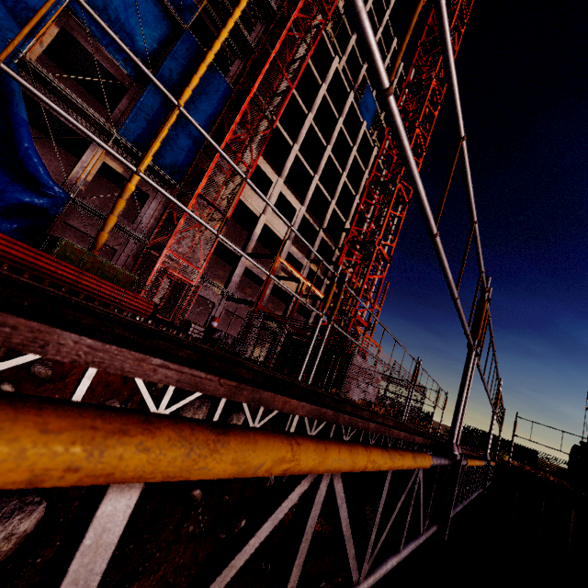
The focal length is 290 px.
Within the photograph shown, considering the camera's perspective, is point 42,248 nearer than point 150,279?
Yes

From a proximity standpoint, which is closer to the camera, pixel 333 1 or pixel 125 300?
pixel 125 300

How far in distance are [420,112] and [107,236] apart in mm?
22619

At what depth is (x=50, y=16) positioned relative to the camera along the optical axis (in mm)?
12648

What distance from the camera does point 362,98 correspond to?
39.6 metres

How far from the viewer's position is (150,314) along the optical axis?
11.7m

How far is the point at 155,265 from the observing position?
16344 mm

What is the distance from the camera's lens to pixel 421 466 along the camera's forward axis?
1384mm

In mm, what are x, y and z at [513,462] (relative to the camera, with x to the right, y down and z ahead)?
(16397, 12616, 22000)

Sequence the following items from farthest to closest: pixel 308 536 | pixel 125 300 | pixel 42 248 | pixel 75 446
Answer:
pixel 42 248
pixel 125 300
pixel 308 536
pixel 75 446

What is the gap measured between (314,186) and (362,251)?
12.9m

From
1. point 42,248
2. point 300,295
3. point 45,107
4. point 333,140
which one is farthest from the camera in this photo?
point 333,140

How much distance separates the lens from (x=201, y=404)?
35.3ft

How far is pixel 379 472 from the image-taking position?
3.56 ft

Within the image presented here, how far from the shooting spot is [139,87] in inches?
675

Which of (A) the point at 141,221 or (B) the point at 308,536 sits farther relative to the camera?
(A) the point at 141,221

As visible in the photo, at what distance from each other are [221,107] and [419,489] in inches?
903

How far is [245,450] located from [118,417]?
0.70 ft

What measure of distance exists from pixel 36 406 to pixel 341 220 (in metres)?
37.9

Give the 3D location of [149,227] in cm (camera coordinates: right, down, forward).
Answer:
(-914, -421, 1858)

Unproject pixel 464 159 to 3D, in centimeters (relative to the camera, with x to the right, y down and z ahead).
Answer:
(80, -63, 138)

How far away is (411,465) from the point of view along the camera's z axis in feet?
4.05

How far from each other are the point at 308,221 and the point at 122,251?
1897cm
